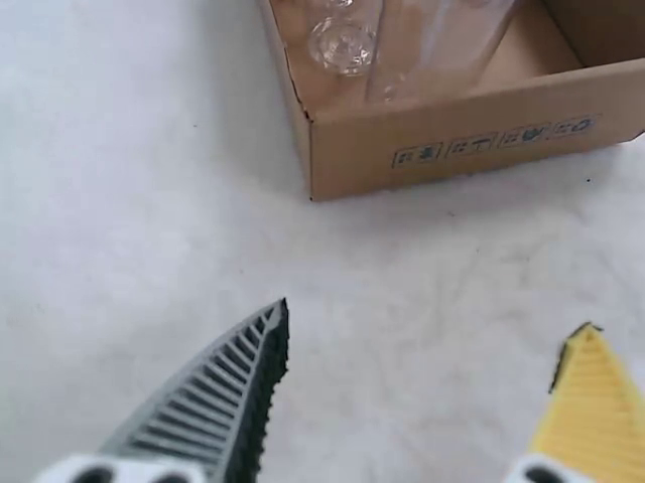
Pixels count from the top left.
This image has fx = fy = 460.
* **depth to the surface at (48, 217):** 185 mm
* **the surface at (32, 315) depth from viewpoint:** 171 mm
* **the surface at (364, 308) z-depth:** 173 mm
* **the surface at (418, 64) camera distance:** 152 mm
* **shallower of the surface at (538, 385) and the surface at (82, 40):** the surface at (538, 385)
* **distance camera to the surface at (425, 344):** 166 mm
